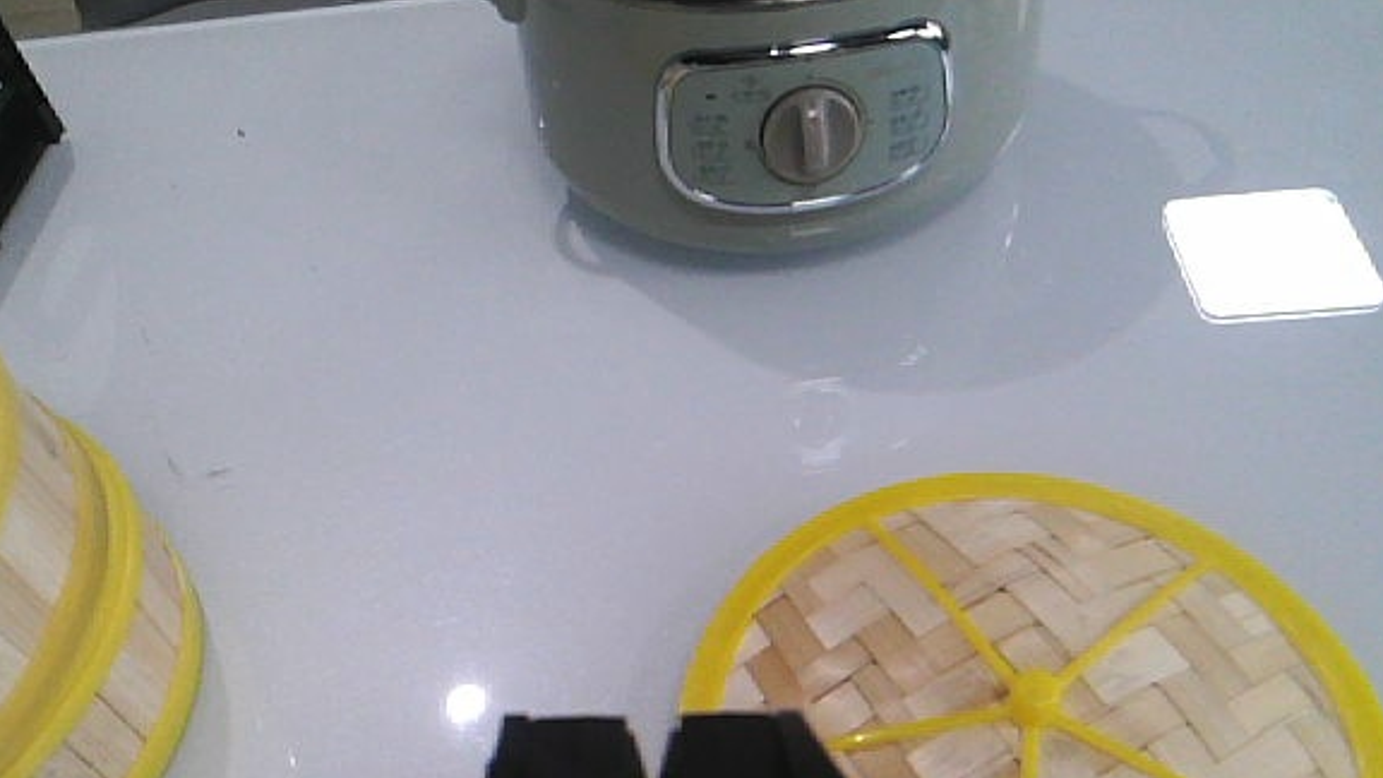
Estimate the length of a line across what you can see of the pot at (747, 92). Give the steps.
Physical size ~ 21.9 cm
Edges: (531, 93), (1024, 93)
Apparent size = 1024 - 531 = 493 px
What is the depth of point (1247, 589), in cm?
39.9
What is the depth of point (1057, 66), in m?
0.636
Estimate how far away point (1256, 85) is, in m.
0.607
